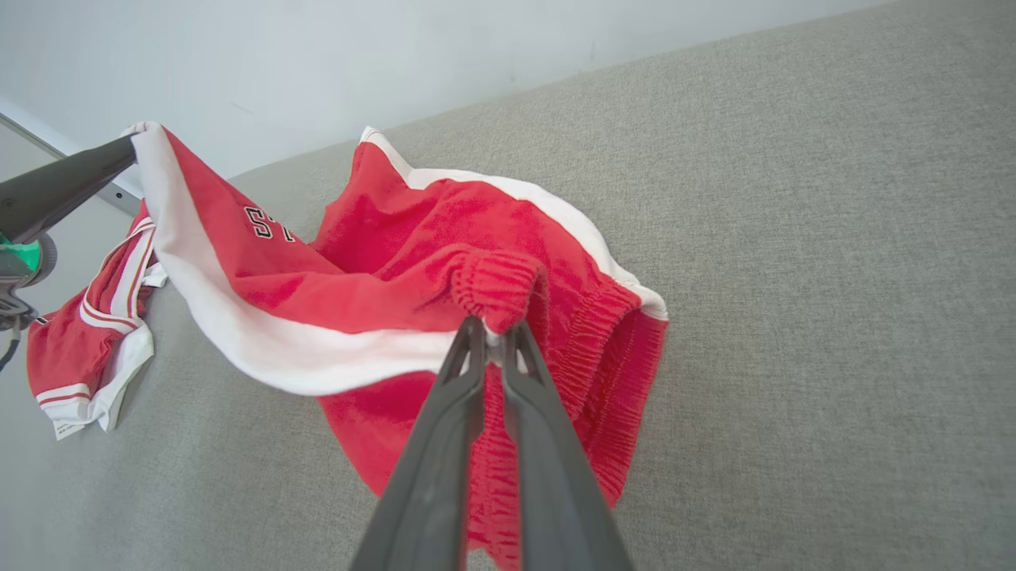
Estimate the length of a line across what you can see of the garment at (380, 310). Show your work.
True size ≈ 20.0 cm
Endpoints: (187, 301), (666, 324)
Apparent size = √((666 − 187)² + (324 − 301)²) = 480 px
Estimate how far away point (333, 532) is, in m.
0.195
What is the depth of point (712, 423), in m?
0.150
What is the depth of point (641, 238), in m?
0.201
